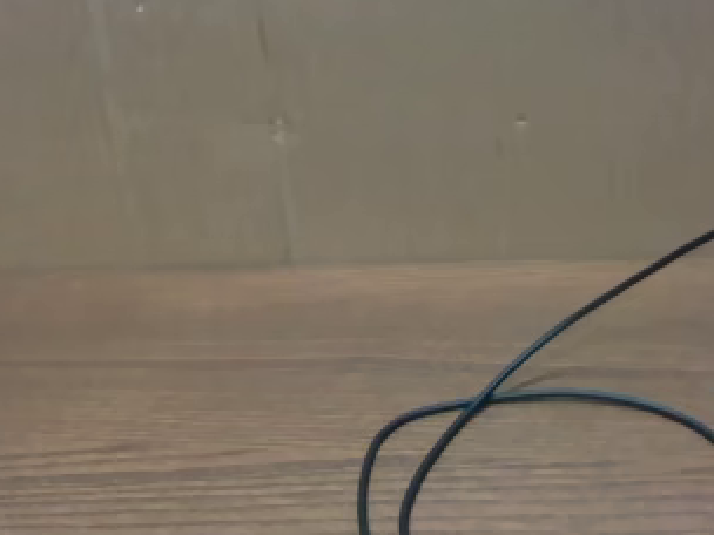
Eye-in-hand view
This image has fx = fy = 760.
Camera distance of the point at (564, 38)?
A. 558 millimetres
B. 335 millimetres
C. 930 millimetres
A.
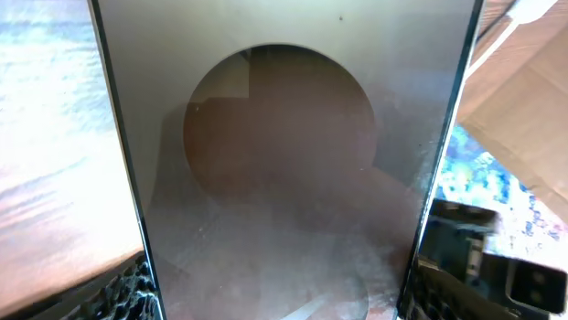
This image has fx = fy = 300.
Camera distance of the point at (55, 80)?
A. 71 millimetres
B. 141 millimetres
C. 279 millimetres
B.
